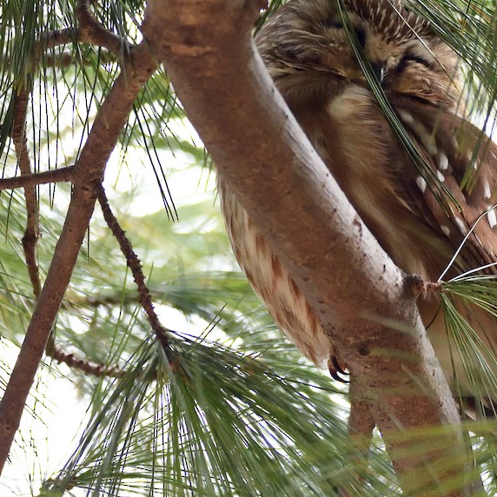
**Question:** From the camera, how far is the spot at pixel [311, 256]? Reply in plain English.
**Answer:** Somewhere near 45.9 cm.

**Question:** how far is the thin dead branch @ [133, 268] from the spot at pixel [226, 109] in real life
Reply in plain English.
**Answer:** roughly 11.9 cm

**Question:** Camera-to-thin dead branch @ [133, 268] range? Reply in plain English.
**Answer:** Estimated at 52.9 cm.

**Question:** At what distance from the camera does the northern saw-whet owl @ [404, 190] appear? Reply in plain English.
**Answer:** Around 61.1 cm.

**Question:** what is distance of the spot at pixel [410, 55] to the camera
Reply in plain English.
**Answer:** That's 67.7 cm.

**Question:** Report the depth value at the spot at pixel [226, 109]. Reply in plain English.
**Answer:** It's about 43.0 cm away.

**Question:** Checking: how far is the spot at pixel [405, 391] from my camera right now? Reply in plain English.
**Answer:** That's 49.2 cm.

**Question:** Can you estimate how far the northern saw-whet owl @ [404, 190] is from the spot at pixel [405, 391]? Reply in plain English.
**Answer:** I'd say 13.6 cm.

